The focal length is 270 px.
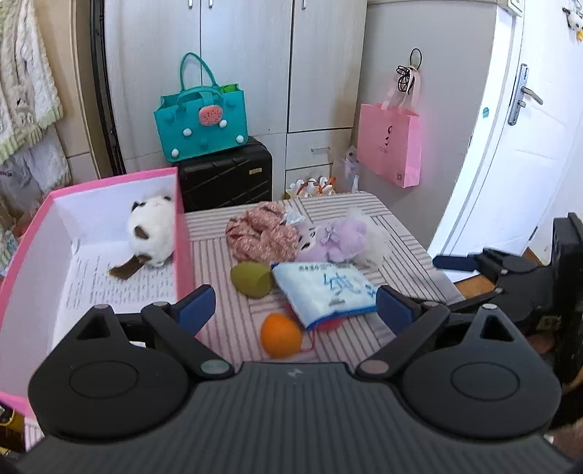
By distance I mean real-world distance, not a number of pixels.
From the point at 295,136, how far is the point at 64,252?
103.4cm

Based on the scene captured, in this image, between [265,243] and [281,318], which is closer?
[281,318]

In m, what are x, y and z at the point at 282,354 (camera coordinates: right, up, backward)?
(-0.010, -0.128, -0.246)

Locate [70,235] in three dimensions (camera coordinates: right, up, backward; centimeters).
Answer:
(-33.8, -1.6, -31.0)

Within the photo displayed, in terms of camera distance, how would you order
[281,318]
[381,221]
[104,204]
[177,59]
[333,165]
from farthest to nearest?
[333,165] → [177,59] → [381,221] → [104,204] → [281,318]

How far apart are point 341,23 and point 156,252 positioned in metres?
1.119

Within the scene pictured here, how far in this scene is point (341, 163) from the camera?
4.180 ft

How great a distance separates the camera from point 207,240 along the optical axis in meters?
0.381

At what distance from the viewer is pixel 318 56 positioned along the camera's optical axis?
0.961 meters

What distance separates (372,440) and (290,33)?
3.713 feet

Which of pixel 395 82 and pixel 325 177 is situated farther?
pixel 325 177

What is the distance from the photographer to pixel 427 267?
0.367 metres

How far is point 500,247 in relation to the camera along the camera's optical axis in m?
1.069

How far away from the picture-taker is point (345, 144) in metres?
1.292

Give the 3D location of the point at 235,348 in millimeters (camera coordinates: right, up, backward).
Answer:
(-60, -128, -257)

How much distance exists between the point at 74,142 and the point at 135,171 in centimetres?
34.3

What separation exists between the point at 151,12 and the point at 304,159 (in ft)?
3.057

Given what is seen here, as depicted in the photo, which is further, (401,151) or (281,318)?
(401,151)

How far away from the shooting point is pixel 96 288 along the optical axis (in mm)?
281

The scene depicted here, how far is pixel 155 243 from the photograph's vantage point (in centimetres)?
28.8

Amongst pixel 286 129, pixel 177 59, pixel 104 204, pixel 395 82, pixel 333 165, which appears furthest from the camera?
pixel 333 165

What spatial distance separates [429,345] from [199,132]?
88.2cm

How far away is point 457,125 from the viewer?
2.224 feet
